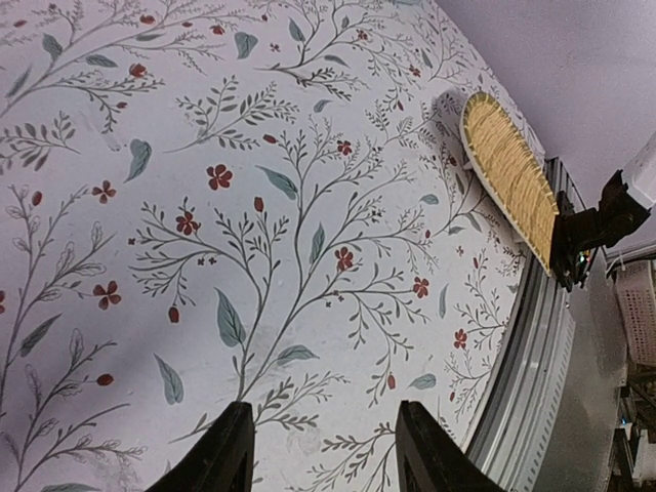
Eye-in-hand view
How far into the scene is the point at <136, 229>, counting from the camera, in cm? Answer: Roughly 16.5 centimeters from the viewpoint.
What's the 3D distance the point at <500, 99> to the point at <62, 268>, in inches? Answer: Roughly 23.5 inches.
